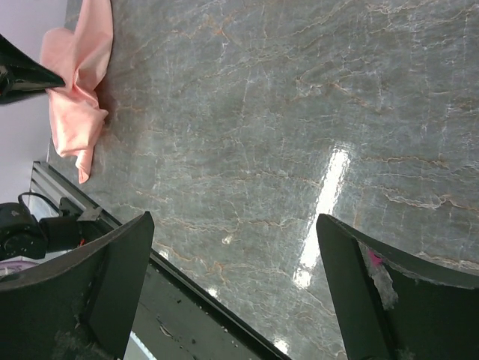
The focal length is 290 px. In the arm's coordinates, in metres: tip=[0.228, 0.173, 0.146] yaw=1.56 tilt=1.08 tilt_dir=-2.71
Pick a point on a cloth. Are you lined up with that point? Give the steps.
Cloth: pixel (77, 55)
Where the gripper would land if lowered straight down: (332, 210)
Gap right in the picture ≈ -0.367 m
Gap up in the picture ≈ 0.229 m
Picture right, in the arm's axes = (cos(yaw), sin(yaw)) = (cos(1.56), sin(1.56)) = (0.011, 1.000)
Picture up, in the arm's axes = (-sin(yaw), cos(yaw)) = (-1.000, 0.011)
Move = gap right * picture right + gap up * picture up = -0.367 * (0.011, 1.000) + 0.229 * (-1.000, 0.011) = (-0.233, -0.364) m
New position = tip + move = (0.228, 0.173) + (-0.233, -0.364) = (-0.005, -0.191) m
Length of the move = sqrt((-0.233)^2 + (-0.364)^2) = 0.432 m
Lined up (within 0.02 m)? 0.432 >= 0.02, so no
